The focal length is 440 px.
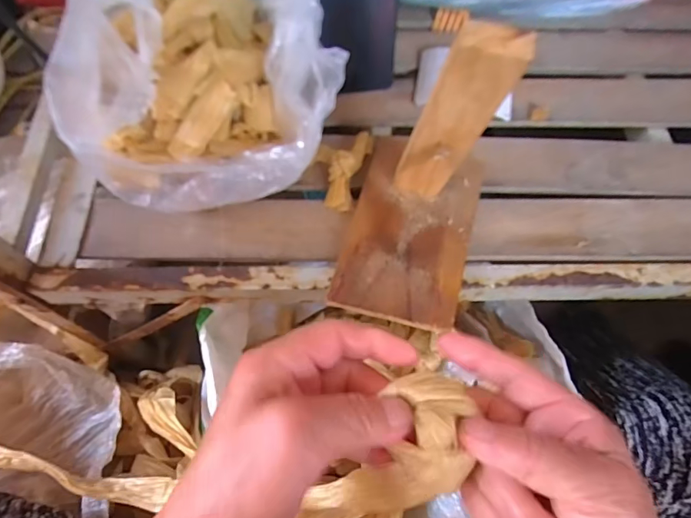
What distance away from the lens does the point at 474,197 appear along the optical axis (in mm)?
400

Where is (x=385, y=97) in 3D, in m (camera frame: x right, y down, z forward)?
(0.040, -0.166, 0.458)

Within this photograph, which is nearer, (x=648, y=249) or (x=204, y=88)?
(x=204, y=88)

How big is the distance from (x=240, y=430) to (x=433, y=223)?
0.265 metres

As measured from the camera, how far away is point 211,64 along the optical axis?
0.371m

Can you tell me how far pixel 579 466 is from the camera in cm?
17.8

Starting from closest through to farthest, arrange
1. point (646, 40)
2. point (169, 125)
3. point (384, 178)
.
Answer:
point (169, 125), point (384, 178), point (646, 40)

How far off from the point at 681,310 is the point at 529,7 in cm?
57.4

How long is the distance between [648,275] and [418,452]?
31.0cm

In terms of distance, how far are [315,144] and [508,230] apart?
0.187 metres

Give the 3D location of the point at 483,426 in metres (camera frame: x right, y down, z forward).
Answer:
(0.059, 0.073, 0.195)

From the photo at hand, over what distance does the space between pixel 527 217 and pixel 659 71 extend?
273mm

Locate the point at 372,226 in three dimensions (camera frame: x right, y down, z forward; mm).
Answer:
(23, -28, 385)

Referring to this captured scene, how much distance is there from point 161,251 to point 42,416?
24.3 cm

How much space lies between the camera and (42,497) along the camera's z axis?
0.412m

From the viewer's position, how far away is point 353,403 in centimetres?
18.9

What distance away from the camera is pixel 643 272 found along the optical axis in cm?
39.4

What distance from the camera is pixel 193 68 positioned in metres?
0.365

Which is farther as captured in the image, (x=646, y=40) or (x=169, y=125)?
(x=646, y=40)

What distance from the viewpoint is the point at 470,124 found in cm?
29.5

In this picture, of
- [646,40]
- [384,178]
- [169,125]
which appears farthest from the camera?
[646,40]

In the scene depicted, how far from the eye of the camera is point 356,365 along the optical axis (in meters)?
0.222
